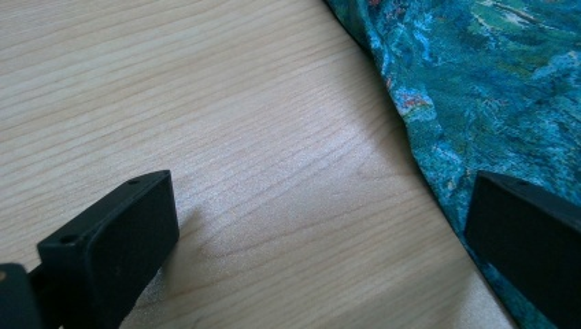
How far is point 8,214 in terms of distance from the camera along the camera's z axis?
99mm

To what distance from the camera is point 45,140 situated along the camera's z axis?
0.112m

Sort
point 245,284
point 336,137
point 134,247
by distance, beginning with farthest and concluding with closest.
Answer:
point 336,137 → point 245,284 → point 134,247

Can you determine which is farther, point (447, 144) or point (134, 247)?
point (447, 144)

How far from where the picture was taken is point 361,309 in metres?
0.086

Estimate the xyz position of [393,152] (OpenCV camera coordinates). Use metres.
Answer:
(0.038, -0.004, 0.109)

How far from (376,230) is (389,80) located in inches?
2.03

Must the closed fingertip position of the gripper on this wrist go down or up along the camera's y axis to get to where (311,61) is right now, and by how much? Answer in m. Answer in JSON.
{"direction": "up", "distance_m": 0.053}

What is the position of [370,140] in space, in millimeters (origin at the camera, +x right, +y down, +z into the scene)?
(30, -9, 111)

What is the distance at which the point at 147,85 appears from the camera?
0.123m

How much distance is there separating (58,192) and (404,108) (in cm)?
12.3

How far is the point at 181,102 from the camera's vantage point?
120 mm

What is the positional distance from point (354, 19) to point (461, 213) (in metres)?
0.090

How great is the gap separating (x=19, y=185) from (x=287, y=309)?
101 millimetres

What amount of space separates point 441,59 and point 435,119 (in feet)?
0.138

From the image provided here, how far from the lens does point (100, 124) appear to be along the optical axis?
115mm

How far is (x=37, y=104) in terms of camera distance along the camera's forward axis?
11.9 cm

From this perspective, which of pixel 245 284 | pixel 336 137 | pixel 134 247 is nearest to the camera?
pixel 134 247

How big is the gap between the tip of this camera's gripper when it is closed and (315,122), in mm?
24

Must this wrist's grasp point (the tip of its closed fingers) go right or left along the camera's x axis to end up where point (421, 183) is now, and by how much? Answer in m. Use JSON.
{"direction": "right", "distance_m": 0.036}

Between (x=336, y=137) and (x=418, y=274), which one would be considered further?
(x=336, y=137)

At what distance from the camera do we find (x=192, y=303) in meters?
0.087

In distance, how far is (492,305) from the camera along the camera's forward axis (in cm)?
8.6

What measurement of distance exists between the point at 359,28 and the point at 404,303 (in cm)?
10.8

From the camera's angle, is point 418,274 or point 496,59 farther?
point 496,59

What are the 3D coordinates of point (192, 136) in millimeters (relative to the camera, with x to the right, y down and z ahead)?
(-37, -11, 112)

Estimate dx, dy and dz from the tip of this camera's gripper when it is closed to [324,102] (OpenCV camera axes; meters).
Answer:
(0.004, -0.033, 0.006)
